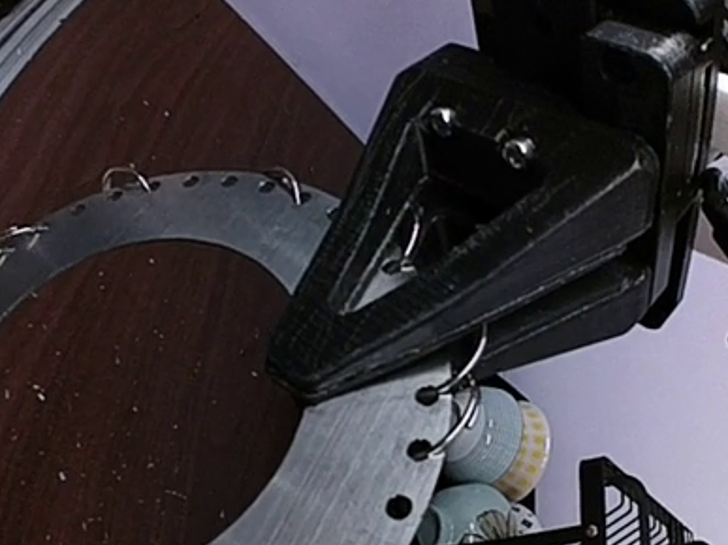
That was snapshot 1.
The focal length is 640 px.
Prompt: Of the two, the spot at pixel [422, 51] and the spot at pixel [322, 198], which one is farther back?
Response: The spot at pixel [422, 51]

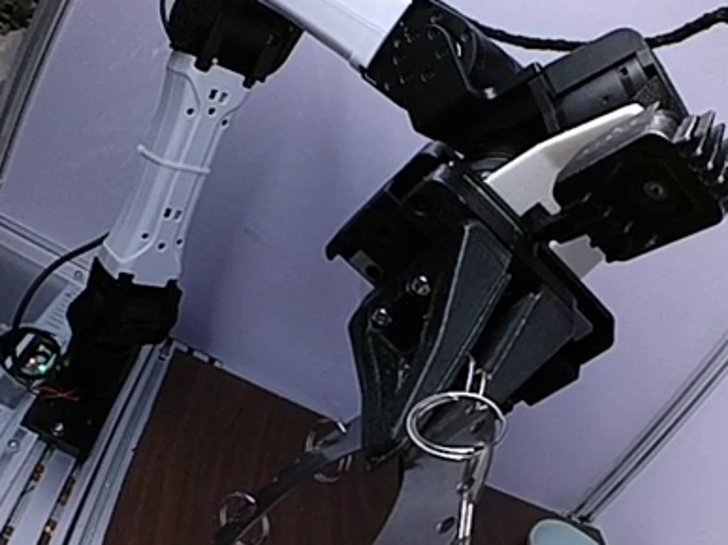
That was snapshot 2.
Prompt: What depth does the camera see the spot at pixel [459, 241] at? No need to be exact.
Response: About 0.20 meters

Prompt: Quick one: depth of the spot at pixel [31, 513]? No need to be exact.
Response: About 0.44 meters

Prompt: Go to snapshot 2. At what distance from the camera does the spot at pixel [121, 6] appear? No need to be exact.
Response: About 0.66 meters

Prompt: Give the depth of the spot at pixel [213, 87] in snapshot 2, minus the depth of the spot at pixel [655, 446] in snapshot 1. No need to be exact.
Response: -0.21 meters

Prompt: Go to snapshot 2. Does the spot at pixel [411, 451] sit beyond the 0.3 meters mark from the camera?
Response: No

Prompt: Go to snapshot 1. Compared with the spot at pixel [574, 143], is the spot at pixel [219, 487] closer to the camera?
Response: No

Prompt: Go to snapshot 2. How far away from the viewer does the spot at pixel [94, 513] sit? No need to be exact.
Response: About 0.48 meters

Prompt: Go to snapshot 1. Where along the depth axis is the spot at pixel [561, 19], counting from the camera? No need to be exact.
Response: About 0.12 meters

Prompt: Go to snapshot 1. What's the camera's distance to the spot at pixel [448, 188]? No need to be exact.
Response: About 0.14 meters

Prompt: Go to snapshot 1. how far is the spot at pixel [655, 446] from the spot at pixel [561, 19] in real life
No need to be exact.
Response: About 0.69 meters

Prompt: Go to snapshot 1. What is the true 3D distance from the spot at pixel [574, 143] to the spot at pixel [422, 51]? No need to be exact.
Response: About 0.68 meters

